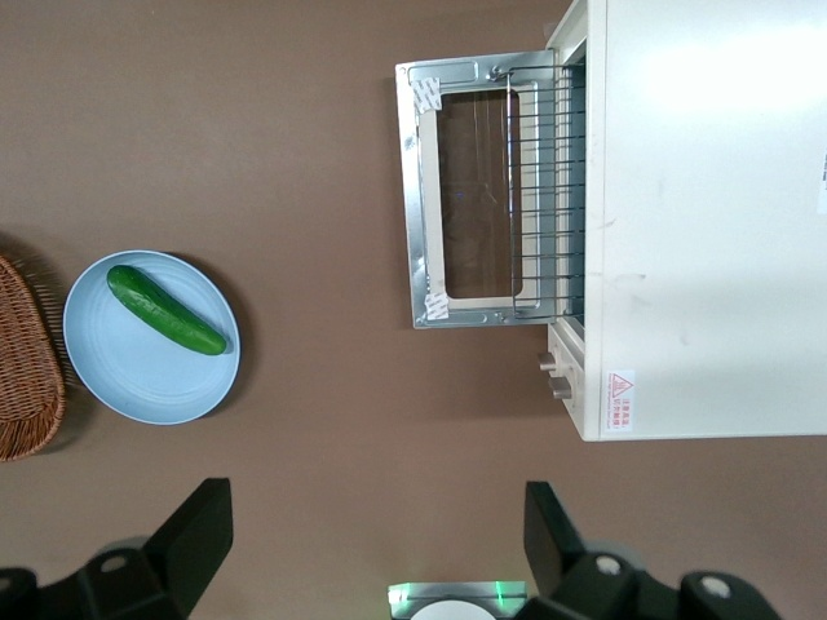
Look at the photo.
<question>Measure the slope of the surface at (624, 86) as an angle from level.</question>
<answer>~3 degrees.</answer>
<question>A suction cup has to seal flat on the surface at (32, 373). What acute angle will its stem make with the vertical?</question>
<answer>~6 degrees.</answer>
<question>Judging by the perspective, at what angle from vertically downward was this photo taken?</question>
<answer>~14 degrees.</answer>
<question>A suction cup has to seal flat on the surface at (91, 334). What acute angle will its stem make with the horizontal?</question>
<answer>~64 degrees.</answer>
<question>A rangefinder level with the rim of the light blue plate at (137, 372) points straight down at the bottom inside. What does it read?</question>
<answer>~1.9 centimeters.</answer>
